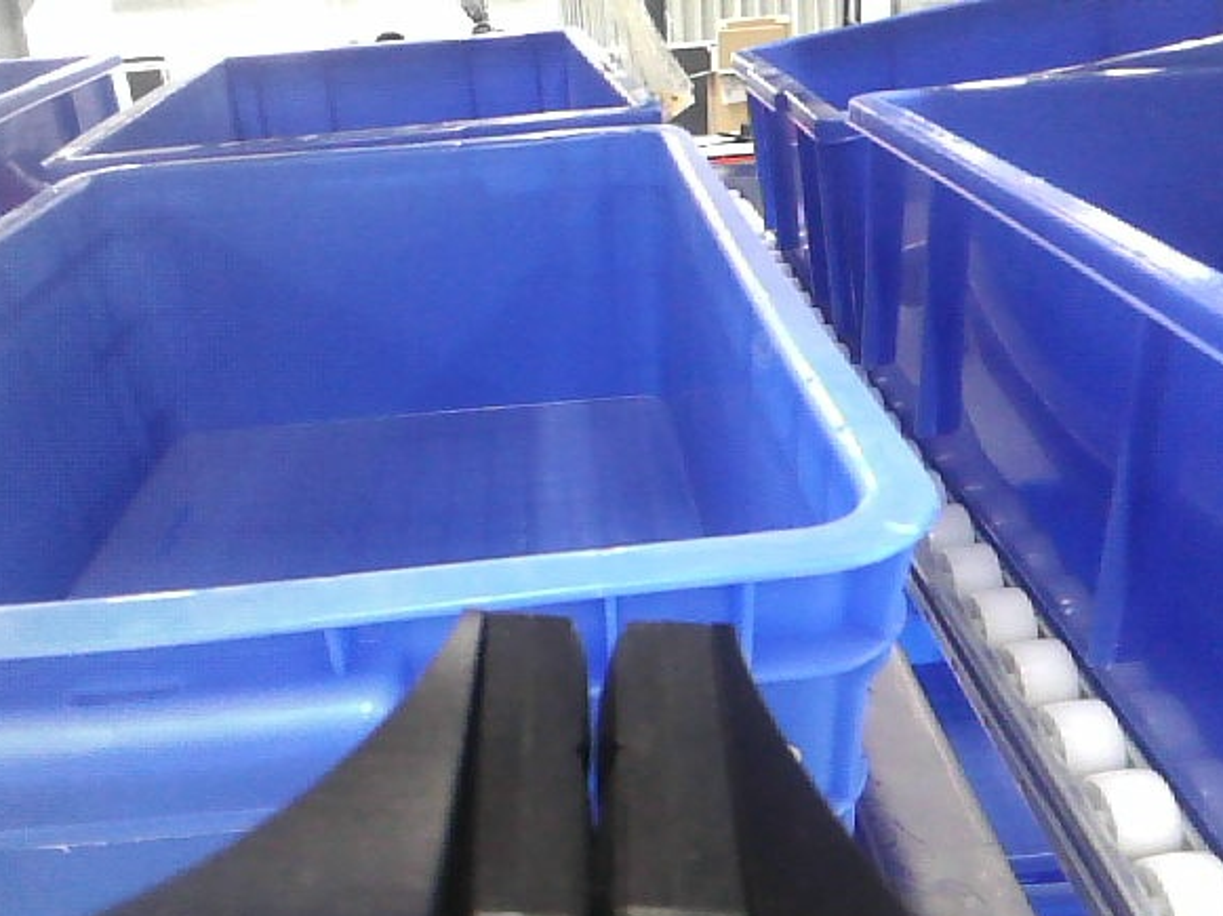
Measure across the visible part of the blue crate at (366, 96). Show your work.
Real size ≈ 36.4 cm
Endpoints: (110, 120), (622, 74)
Size in pixels = sqrt((622 - 110)^2 + (120 - 74)^2) = 514 px
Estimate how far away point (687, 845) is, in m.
0.09
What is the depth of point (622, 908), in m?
0.08
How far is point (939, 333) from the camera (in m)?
0.52
